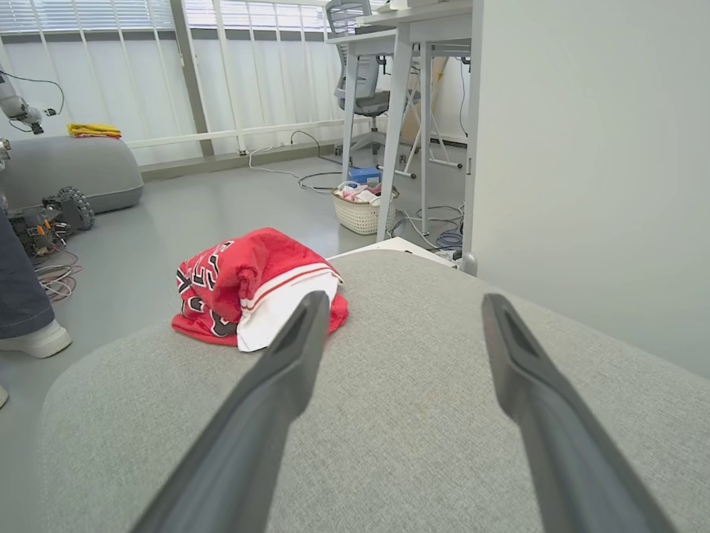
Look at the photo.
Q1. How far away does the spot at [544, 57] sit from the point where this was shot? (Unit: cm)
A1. About 56.0 cm.

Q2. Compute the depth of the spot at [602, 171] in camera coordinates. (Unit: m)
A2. About 0.532 m.

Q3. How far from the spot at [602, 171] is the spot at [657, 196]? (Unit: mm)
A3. About 84 mm.

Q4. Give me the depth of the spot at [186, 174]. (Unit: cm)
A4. About 281.2 cm.

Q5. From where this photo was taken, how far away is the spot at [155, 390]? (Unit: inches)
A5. About 15.2 in.

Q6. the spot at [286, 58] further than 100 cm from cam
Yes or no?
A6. Yes.

